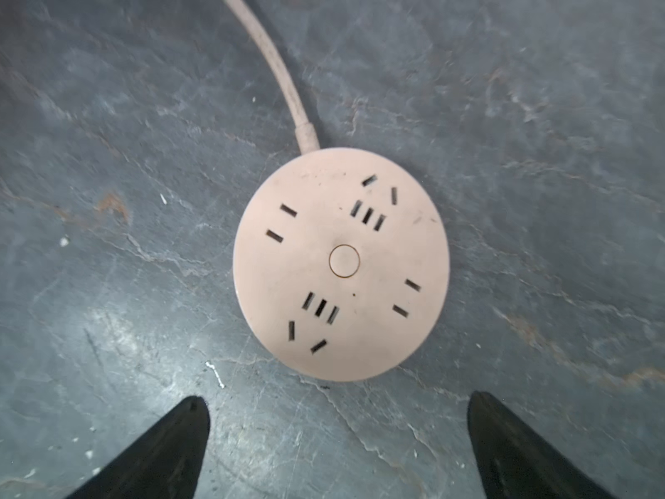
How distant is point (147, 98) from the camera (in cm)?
15.5

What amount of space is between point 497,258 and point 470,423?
0.101 m

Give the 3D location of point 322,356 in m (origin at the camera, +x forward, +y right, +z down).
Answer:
(0.125, -0.004, 0.045)

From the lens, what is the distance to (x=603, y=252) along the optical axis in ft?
0.557

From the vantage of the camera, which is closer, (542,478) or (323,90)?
(542,478)

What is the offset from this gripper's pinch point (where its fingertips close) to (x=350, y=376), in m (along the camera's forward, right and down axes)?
(0.031, 0.007, 0.003)

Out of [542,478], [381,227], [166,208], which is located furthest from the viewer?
[166,208]

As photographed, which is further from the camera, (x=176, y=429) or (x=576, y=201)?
(x=576, y=201)

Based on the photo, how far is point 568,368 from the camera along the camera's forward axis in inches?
6.43

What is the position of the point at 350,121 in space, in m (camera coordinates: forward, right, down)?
(0.163, 0.011, -0.070)

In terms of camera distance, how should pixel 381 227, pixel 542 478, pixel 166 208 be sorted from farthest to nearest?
pixel 166 208 > pixel 381 227 > pixel 542 478

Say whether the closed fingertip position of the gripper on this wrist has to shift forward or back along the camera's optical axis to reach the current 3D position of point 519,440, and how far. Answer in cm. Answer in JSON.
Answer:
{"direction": "back", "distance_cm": 2.5}

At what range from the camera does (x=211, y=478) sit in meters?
0.145

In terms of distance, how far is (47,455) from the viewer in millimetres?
140

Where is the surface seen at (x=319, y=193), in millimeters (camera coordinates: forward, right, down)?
(129, -6, -24)

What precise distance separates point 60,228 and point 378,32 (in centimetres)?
20.4

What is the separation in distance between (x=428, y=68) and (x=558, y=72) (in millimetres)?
86

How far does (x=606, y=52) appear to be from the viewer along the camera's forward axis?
0.179 metres

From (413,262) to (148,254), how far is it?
0.137 metres

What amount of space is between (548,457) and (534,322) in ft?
0.400

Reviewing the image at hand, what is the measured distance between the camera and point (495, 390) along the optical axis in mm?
159

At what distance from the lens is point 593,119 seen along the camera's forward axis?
0.574 ft

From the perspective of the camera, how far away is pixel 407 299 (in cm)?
12.9

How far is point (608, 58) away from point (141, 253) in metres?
0.307

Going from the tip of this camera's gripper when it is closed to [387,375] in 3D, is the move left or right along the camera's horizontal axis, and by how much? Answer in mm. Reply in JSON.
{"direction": "right", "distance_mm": 30}

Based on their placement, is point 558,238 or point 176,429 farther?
point 558,238

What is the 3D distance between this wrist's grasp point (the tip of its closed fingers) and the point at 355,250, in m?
0.061
